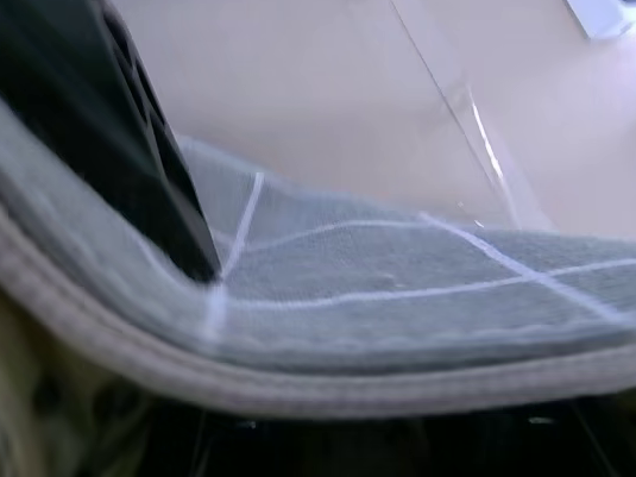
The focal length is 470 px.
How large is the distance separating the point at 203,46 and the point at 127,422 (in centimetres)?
15.5

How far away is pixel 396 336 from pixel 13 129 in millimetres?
60

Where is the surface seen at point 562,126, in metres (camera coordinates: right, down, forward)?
(0.155, -0.071, 0.296)

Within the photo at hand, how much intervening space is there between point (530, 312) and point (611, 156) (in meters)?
0.300

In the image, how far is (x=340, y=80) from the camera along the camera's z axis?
210 mm

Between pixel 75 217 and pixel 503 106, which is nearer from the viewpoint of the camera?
pixel 75 217

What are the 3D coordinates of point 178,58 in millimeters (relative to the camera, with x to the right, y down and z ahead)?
(-51, -66, 168)

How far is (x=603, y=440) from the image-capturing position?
0.063 meters

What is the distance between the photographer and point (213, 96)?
17.1cm

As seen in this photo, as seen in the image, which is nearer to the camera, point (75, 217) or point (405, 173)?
point (75, 217)

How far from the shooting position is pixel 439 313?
74 mm

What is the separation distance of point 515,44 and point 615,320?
29.1 cm

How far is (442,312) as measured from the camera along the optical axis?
7.4 centimetres

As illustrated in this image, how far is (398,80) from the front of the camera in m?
0.231

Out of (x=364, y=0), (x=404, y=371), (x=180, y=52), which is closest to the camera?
(x=404, y=371)

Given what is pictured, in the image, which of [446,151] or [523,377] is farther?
[446,151]

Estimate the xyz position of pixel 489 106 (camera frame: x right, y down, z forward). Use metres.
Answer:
(0.096, -0.074, 0.262)

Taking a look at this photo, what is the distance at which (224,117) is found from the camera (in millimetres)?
170

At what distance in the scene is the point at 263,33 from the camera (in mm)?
196

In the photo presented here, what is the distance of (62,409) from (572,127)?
1.089 feet

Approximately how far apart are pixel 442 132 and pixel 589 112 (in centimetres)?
15.7

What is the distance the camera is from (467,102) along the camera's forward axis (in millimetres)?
253

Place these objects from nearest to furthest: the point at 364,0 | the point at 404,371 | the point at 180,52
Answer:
the point at 404,371
the point at 180,52
the point at 364,0
